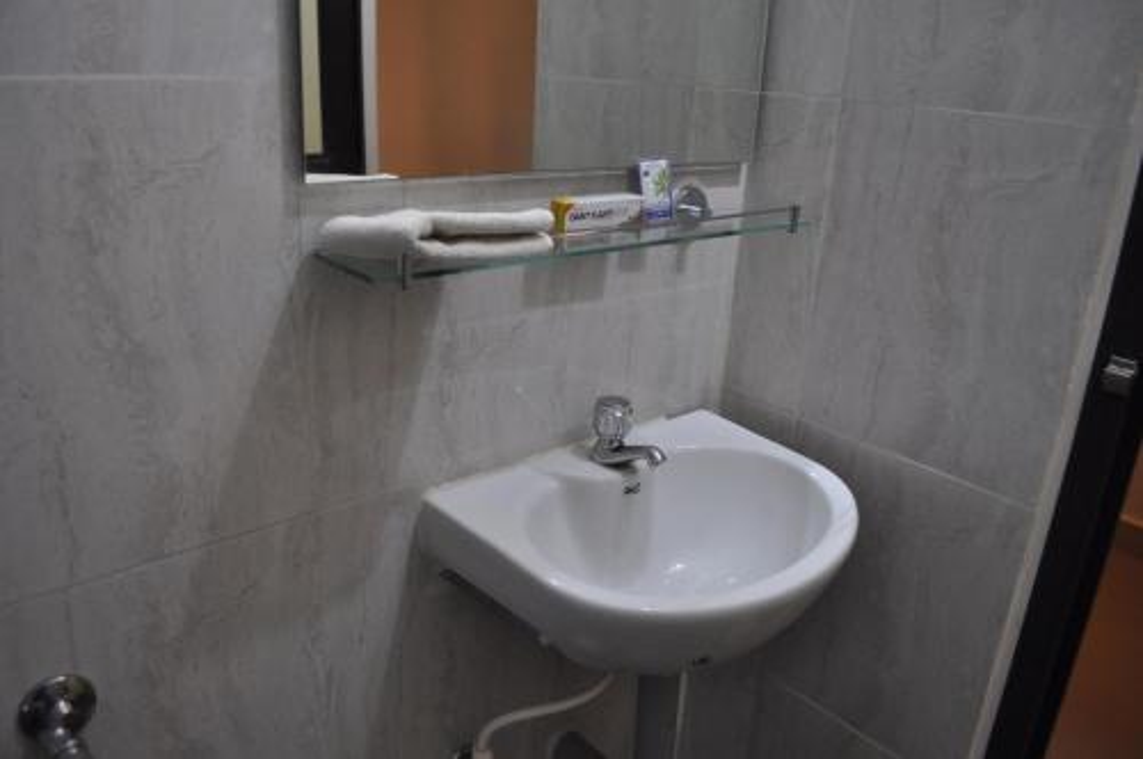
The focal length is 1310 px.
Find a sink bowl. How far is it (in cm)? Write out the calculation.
Location: (652, 545)
Edge pixels: (428, 549), (853, 536)
Size in the image = sqrt((853 - 428)**2 + (549 - 536)**2) = 425 px
True size ~ 48.4 cm
Distance = focal length * true size / size in the image = 1310 * 48.4 / 425 = 149.2 cm
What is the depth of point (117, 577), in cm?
121.6
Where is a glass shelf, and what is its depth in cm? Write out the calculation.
Location: (577, 243)
Edge pixels: (325, 261), (801, 220)
Size in the image = sqrt((801 - 325)**2 + (261 - 220)**2) = 478 px
True size ~ 52.3 cm
Distance = focal length * true size / size in the image = 1310 * 52.3 / 478 = 143.3 cm
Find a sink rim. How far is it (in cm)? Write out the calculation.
Location: (661, 604)
Edge pixels: (437, 517), (853, 536)
Size in the image = sqrt((853 - 437)**2 + (536 - 517)**2) = 416 px
True size ~ 41.7 cm
Distance = focal length * true size / size in the image = 1310 * 41.7 / 416 = 131.3 cm
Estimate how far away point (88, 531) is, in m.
1.191
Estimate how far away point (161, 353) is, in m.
1.189
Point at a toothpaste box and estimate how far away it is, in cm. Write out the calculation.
Location: (595, 211)
Edge pixels: (552, 213), (641, 206)
Size in the image = sqrt((641 - 552)**2 + (213 - 206)**2) = 89 px
True size ~ 9.7 cm
Distance = focal length * true size / size in the image = 1310 * 9.7 / 89 = 142.8 cm
